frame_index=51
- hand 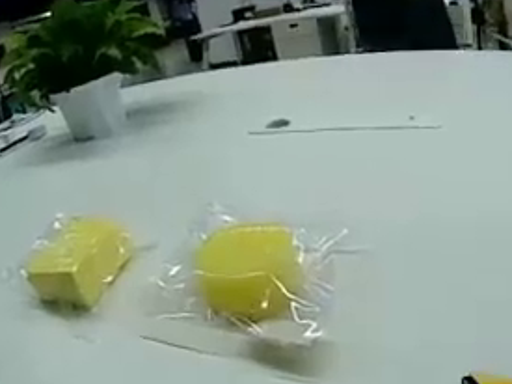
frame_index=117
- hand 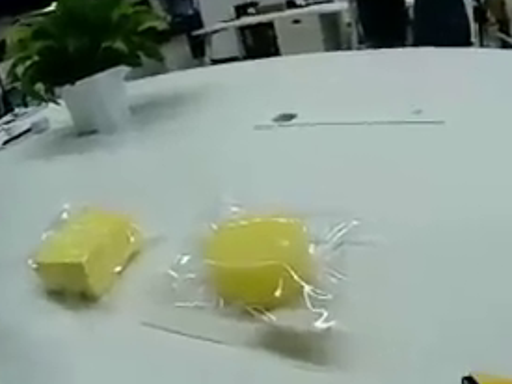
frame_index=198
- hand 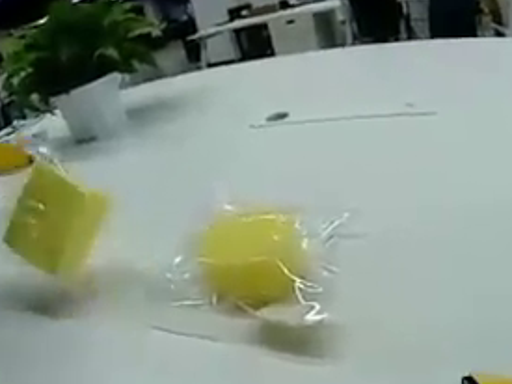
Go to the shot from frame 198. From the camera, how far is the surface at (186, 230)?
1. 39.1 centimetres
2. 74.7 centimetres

1

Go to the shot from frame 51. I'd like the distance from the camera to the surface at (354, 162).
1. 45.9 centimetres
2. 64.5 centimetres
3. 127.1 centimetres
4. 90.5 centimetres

1

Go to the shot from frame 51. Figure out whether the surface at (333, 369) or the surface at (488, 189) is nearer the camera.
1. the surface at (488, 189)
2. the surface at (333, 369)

2

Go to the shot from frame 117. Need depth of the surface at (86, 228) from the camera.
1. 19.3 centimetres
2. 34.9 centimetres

2

